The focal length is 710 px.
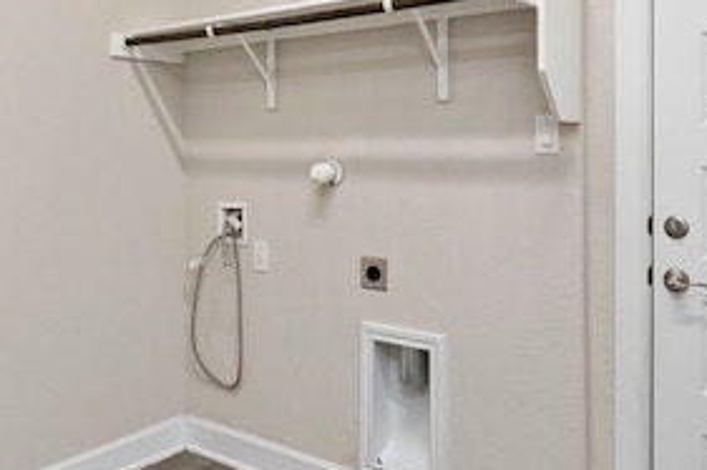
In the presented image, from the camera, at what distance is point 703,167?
186 cm

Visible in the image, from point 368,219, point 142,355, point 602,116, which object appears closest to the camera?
point 602,116

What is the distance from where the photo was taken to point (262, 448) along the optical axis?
2.85m

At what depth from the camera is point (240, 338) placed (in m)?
2.90

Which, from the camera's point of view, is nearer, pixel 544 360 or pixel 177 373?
pixel 544 360

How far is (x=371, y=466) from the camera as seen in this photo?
255 centimetres

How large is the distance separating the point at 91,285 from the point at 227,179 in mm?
642

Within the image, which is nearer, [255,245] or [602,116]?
[602,116]

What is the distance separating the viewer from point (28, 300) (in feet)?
8.26

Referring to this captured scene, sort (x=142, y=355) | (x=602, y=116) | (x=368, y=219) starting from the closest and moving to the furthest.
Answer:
(x=602, y=116) → (x=368, y=219) → (x=142, y=355)

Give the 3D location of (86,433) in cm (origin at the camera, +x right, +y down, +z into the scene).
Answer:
(-99, 71, 275)

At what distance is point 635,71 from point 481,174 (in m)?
0.54

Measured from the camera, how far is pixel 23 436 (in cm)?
255

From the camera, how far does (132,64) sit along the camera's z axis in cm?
274

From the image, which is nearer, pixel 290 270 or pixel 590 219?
pixel 590 219

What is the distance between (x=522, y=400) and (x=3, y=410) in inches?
66.8

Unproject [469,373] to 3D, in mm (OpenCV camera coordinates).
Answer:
(356, 414, 2304)

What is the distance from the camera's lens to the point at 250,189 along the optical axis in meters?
2.79

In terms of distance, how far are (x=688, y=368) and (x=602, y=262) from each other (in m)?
0.33

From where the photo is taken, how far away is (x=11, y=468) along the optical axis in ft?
8.29

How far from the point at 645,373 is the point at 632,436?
0.57 feet

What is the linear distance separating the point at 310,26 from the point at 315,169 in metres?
0.50

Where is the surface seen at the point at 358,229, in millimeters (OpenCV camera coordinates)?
(15, -28, 2505)
